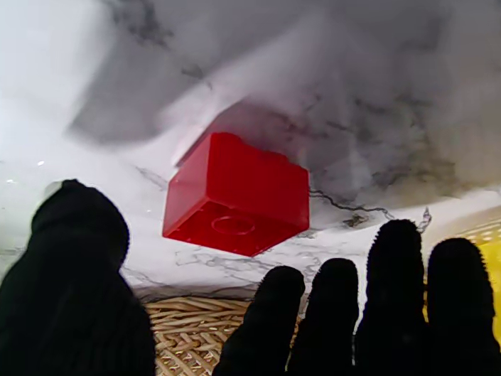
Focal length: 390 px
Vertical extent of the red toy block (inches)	1.0
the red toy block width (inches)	1.7
